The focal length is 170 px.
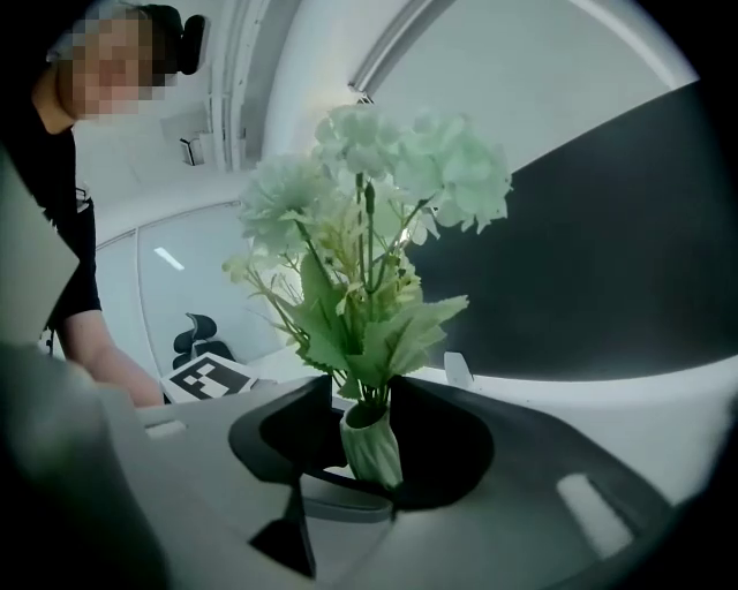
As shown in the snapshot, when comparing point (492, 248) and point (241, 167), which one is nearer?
point (492, 248)

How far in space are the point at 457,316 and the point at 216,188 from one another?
2.296 m

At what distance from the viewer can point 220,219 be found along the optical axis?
4.402 ft

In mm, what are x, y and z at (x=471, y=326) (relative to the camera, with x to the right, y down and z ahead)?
(143, 48, 214)

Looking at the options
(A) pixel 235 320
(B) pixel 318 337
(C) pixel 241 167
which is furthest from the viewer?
(C) pixel 241 167

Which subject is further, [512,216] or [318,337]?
[512,216]

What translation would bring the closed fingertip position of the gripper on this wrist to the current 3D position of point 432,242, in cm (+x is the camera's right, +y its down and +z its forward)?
(9.7, -11.9, 11.4)

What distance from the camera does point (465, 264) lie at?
0.636ft

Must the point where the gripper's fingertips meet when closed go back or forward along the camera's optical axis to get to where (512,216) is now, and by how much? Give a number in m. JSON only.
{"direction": "forward", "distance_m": 0.026}

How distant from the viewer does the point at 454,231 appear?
190mm

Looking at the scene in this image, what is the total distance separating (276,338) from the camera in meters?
1.492

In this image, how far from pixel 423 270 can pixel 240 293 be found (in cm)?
166.1

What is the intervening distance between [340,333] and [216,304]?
68.75 inches

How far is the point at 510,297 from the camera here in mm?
160

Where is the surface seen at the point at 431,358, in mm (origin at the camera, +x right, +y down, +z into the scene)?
(121, 124, 297)

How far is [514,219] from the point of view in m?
0.132

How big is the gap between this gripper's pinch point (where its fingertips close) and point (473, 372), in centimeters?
22.5

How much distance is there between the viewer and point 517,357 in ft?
0.550

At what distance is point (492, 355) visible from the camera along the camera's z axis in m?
0.196

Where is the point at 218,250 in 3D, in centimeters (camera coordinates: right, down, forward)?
(-137.4, -38.2, 131.1)

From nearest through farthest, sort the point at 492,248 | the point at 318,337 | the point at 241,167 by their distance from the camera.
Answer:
the point at 318,337 → the point at 492,248 → the point at 241,167

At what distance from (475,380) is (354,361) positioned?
0.828 ft

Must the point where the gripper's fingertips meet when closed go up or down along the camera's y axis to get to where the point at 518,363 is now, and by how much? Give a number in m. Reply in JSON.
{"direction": "down", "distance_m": 0.037}

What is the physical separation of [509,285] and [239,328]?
5.837 feet

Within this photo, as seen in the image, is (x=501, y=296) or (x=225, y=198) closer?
(x=501, y=296)

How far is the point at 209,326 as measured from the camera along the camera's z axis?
3.338 ft

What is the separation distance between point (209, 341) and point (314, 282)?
159.3 cm
